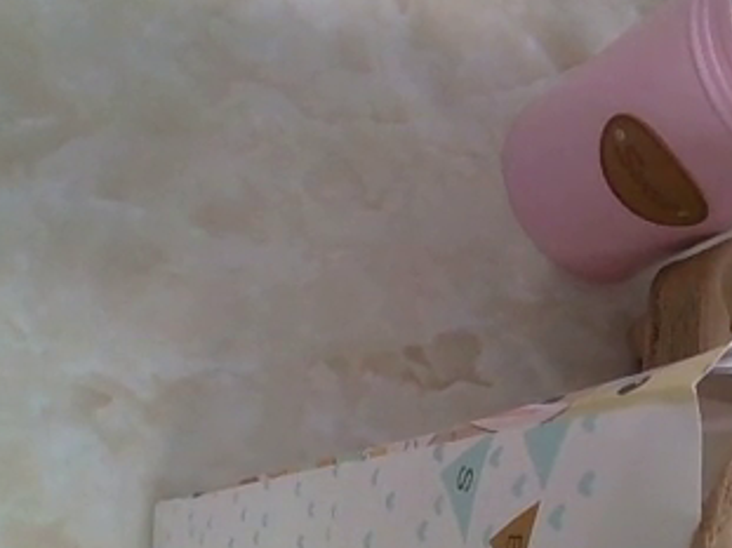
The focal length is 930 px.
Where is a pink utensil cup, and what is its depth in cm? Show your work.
Location: (650, 151)
Edges: (608, 51), (712, 235)
Size in the image = sqrt((712 - 608)**2 + (235 - 51)**2) = 211 px
True size ~ 9.2 cm
Distance = focal length * true size / size in the image = 930 * 9.2 / 211 = 40.5 cm
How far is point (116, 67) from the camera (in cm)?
37.1
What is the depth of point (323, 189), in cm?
40.5
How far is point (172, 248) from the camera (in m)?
0.362
